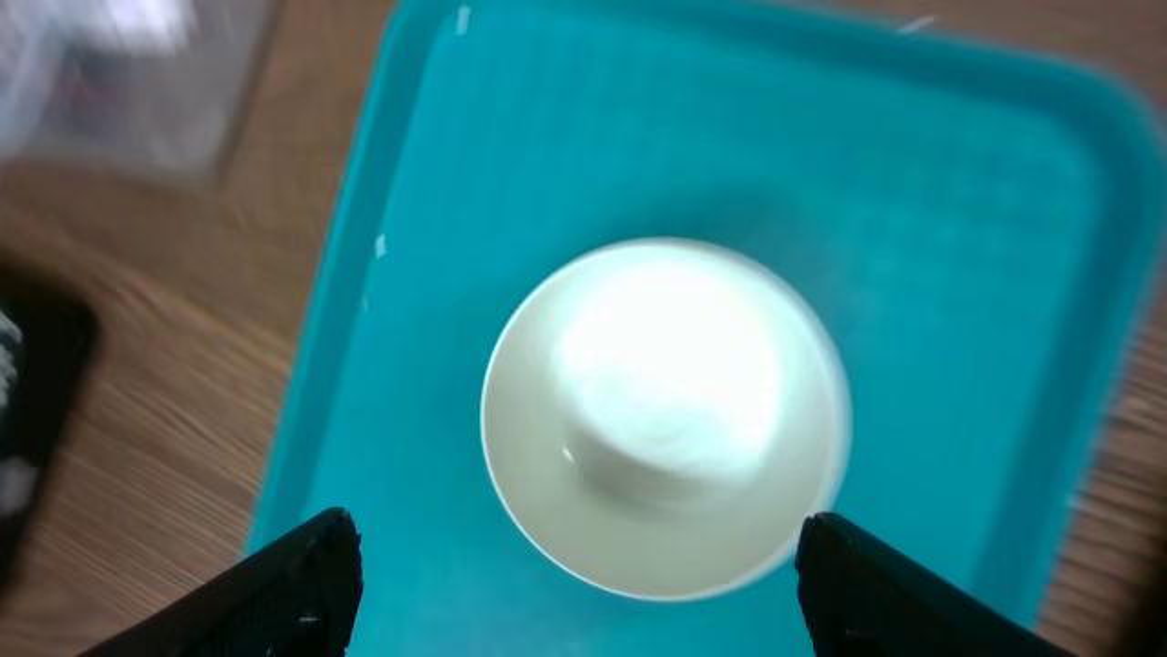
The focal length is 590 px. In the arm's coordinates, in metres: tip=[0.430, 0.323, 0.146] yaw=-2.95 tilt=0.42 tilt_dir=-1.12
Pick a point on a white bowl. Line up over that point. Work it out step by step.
White bowl: at (666, 409)
Spot straight below the gripper: (621, 404)
Error right in the picture ≈ 0.019 m
Error up in the picture ≈ -0.002 m
Picture right, in the arm's axes = (cos(yaw), sin(yaw)) = (cos(-2.95), sin(-2.95)) = (-0.982, -0.190)
Picture up, in the arm's axes = (-sin(yaw), cos(yaw)) = (0.190, -0.982)
Move = error right * picture right + error up * picture up = 0.019 * (-0.982, -0.190) + (-0.002) * (0.190, -0.982) = (-0.019, -0.002) m
Target = tip + move = (0.430, 0.323) + (-0.019, -0.002) = (0.411, 0.321) m
Distance to move = sqrt((-0.019)^2 + (-0.002)^2) = 0.019 m
Lined up before the move (within 0.02 m)? 0.019 < 0.02, so yes
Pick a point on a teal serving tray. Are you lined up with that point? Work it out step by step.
Teal serving tray: at (925, 170)
Spot straight below the gripper: (621, 404)
Error right in the picture ≈ 0.118 m
Error up in the picture ≈ 0.094 m
Picture right, in the arm's axes = (cos(yaw), sin(yaw)) = (cos(-2.95), sin(-2.95)) = (-0.982, -0.190)
Picture up, in the arm's axes = (-sin(yaw), cos(yaw)) = (0.190, -0.982)
Move = error right * picture right + error up * picture up = 0.118 * (-0.982, -0.190) + 0.094 * (0.190, -0.982) = (-0.098, -0.115) m
Target = tip + move = (0.430, 0.323) + (-0.098, -0.115) = (0.332, 0.208) m
Distance to move = sqrt((-0.098)^2 + (-0.115)^2) = 0.151 m
Lined up (within 0.02 m)? 0.151 >= 0.02, so no
